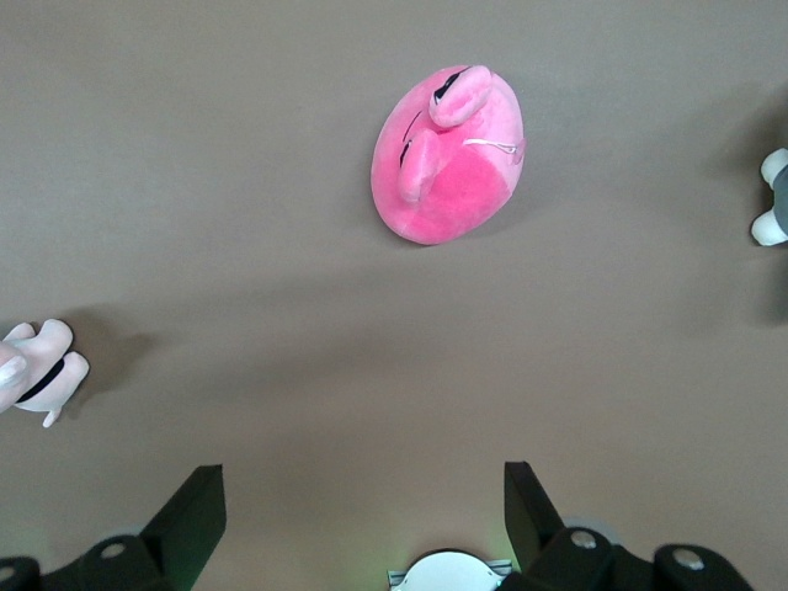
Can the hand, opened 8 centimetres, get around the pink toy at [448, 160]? no
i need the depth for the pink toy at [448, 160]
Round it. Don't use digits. forty-four centimetres
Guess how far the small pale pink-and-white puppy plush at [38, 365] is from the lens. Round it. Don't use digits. fifty-nine centimetres
